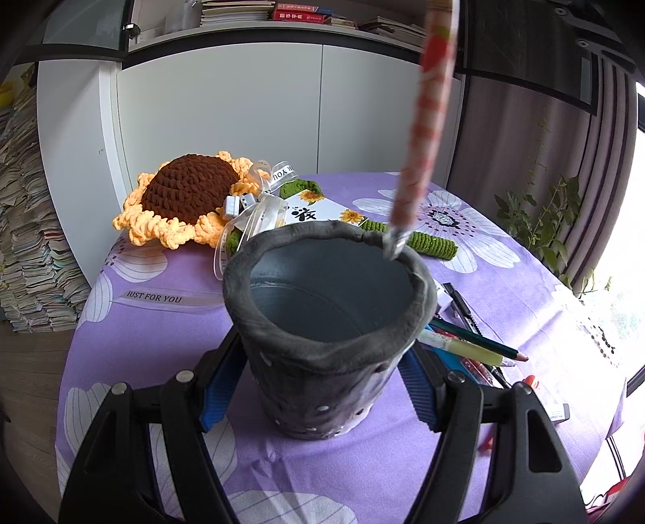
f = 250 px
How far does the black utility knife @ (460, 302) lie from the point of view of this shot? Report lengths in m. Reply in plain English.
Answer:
The black utility knife @ (460, 302) has a depth from the camera of 0.191 metres.
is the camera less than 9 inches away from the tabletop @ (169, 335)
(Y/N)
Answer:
Y.
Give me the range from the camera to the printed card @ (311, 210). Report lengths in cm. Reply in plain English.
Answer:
In camera coordinates, the printed card @ (311, 210) has a depth of 25.9 centimetres.
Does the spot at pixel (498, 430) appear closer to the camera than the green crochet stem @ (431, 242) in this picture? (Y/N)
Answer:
Y.
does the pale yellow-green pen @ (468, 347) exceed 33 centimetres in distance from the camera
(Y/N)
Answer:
N.
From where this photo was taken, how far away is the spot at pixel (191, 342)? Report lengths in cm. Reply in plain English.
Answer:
The camera is separated from the spot at pixel (191, 342) by 15.9 centimetres.
